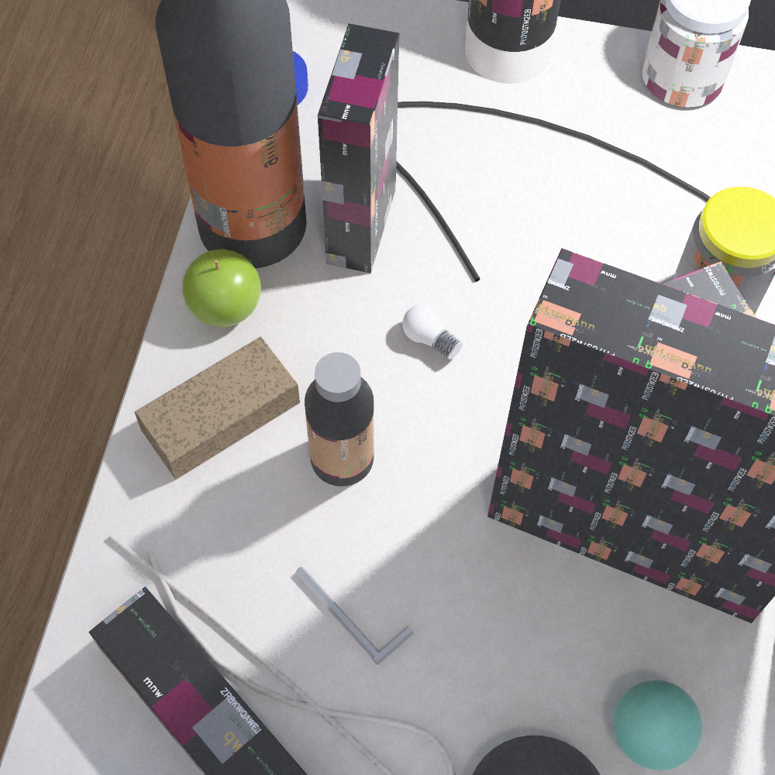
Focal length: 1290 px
Relative to the camera, pixel <215, 432> sits at a depth of 930mm.
From where the picture was taken, the bulb at <430, 330> is about 979mm away.
The picture puts the bottle at <339, 421> at a depth of 858mm.
The distance from the camera to the box at <359, 146> is 890mm.
The distance from the camera to pixel <105, 760> is 853mm.
Along the camera's viewing axis, the ball at <657, 725> is 812mm out.
